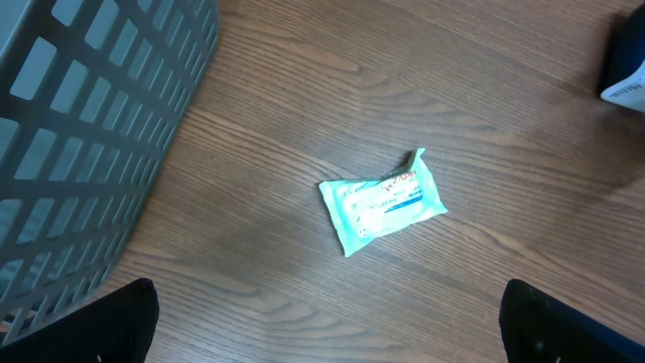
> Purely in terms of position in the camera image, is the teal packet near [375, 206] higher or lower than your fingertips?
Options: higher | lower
higher
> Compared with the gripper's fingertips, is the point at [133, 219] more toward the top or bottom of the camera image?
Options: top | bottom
top
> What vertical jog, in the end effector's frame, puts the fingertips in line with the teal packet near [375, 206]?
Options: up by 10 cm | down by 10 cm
down by 10 cm
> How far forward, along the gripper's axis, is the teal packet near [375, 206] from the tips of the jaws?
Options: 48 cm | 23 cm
23 cm
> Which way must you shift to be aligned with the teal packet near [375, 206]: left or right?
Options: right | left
right
